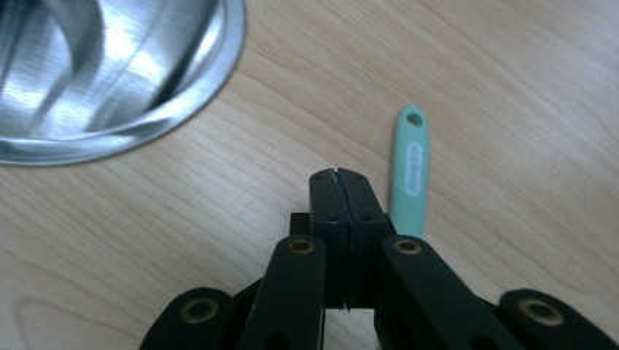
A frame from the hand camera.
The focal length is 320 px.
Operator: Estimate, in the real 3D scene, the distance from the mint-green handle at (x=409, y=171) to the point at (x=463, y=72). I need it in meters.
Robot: Around 0.072 m, point to point.
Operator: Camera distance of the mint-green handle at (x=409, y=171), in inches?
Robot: Estimated at 5.3 in.
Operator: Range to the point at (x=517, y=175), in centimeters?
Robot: Around 14.9 cm.
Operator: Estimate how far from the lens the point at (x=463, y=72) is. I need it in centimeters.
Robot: The camera is 16.5 cm from the point at (x=463, y=72).
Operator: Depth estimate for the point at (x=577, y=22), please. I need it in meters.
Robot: The depth is 0.195 m.
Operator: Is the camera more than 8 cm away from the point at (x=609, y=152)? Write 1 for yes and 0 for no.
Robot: 1
